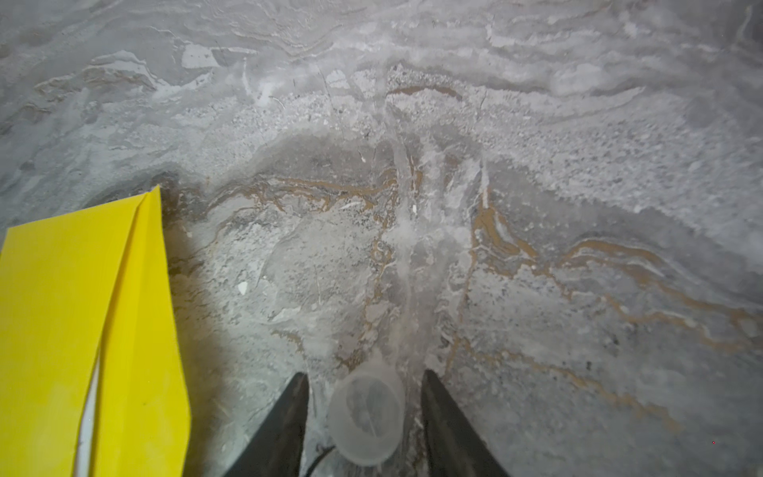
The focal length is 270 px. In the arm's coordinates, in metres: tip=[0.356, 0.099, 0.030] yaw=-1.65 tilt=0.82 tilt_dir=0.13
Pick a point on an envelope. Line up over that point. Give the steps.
Envelope: pixel (86, 302)
Where the gripper would land: (369, 377)
Error right in the picture ≈ -0.157 m
Error up in the picture ≈ 0.032 m
Picture right, in the arm's axes = (cos(yaw), sin(yaw)) = (cos(-1.65), sin(-1.65)) = (-0.079, -0.997)
Picture up, in the arm's axes = (-sin(yaw), cos(yaw)) = (0.997, -0.079)
Move = error right × picture right + error up × picture up = -0.157 × (-0.079, -0.997) + 0.032 × (0.997, -0.079) = (0.044, 0.154) m
Target = tip + move = (0.356, 0.099) + (0.044, 0.154) = (0.400, 0.253) m
Length of the move = √(0.044² + 0.154²) = 0.160 m
Lined up already (within 0.02 m)? 0.160 ≥ 0.02, so no
